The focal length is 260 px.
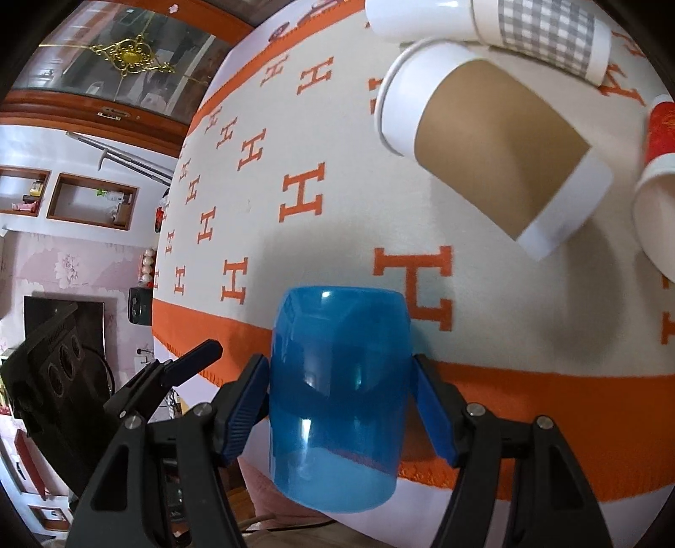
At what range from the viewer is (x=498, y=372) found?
0.333 ft

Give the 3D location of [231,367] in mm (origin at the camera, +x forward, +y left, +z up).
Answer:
(229, 104, -76)

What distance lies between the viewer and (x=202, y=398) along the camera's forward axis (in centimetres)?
27.7

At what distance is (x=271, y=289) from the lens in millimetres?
200

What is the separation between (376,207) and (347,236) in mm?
26

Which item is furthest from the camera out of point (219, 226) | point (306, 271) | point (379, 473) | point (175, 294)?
point (175, 294)

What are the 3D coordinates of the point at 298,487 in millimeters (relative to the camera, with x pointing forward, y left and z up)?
(90, 18, -89)

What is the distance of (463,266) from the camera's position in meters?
0.12

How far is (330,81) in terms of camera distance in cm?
18.3

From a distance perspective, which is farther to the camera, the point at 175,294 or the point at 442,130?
the point at 175,294

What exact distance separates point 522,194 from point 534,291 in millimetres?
55

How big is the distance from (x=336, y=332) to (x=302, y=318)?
0.051ft

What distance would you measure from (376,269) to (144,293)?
4.919 ft

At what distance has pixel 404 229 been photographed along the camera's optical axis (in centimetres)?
13.7

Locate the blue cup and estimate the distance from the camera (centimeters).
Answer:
(340, 396), 9.2 centimeters

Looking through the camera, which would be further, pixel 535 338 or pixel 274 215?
pixel 274 215

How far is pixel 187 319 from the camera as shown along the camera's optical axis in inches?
11.99

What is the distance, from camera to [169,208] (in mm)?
428
